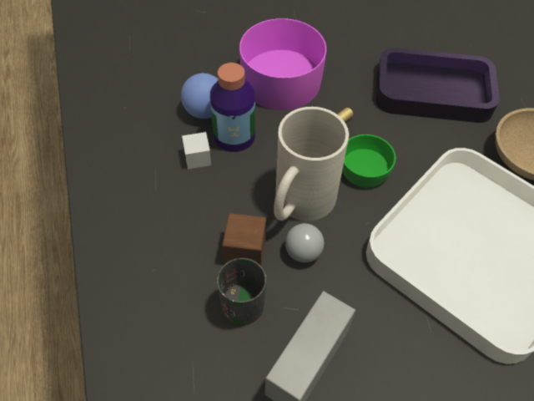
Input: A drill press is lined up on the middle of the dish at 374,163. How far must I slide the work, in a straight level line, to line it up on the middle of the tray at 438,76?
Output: ~0.169 m.
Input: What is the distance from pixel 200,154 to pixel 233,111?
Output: ~0.067 m.
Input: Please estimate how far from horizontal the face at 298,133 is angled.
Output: ~90 degrees.
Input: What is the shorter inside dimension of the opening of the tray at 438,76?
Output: ~0.079 m.
